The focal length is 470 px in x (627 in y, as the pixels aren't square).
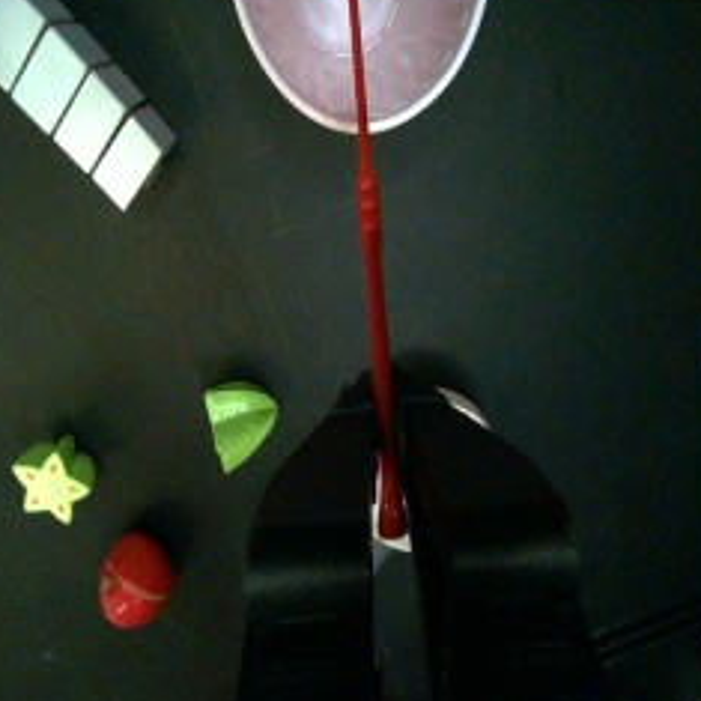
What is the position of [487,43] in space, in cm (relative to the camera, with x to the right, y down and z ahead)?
(8.6, -14.4, 28.6)

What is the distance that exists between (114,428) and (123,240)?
10.8 cm

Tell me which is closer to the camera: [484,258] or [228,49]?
[228,49]

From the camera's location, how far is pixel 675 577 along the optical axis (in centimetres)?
45.1

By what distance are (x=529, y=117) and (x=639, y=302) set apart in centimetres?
14.3

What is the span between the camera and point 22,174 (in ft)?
0.947

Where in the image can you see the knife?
(362, 210)

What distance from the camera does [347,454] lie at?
3.69 inches

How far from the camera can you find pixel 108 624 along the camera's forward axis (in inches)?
15.95

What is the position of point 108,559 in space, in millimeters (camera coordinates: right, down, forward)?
(-181, 117, 355)

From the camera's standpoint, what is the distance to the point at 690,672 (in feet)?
1.716

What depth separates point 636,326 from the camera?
13.96 inches

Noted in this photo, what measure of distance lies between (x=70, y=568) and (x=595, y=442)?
0.438m

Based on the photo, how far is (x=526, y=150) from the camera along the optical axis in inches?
12.12

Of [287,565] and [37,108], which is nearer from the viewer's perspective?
[287,565]

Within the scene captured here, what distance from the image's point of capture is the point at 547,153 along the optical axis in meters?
0.309

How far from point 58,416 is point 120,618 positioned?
4.76 inches

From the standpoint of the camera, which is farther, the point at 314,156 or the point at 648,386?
the point at 648,386
